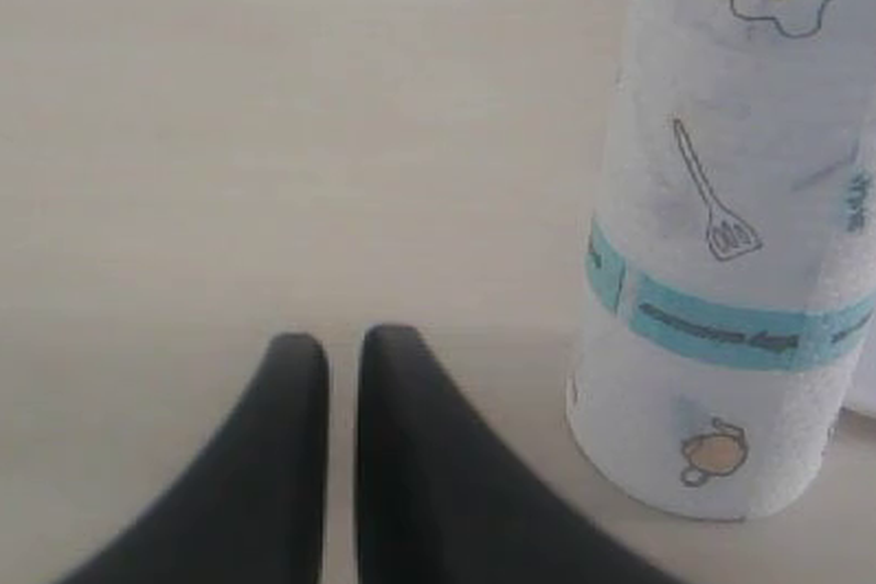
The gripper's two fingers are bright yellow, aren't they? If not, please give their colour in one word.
Black
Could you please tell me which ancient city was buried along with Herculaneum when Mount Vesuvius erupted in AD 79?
The city of Pompeii was buried by the eruption.
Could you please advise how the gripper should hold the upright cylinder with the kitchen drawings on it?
Gently, around its sides
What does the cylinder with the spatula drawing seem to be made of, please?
Soft paper
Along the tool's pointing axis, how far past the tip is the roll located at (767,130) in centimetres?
approx. 14.7 centimetres
